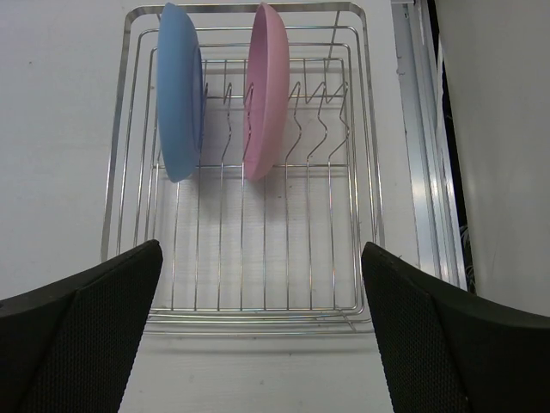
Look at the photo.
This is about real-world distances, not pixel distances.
**I want to know how far pixel (363, 16) is from pixel (296, 366). Use a full sentence.**
Pixel (296, 366) lies at a distance from pixel (363, 16) of about 45.9 cm.

**Which one is more distant from the lens: pixel (535, 106) or pixel (245, 146)? Use a full sentence.**
Measured from the camera, the farther of pixel (535, 106) and pixel (245, 146) is pixel (245, 146).

**Could you estimate how far pixel (178, 231) is from the camera? Tell me briefly.**
Measured from the camera, pixel (178, 231) is 47.4 cm away.

**Tell me the distance from the viewpoint to pixel (363, 16). Use a full sentence.**
As far as I can tell, pixel (363, 16) is 42.6 cm from the camera.

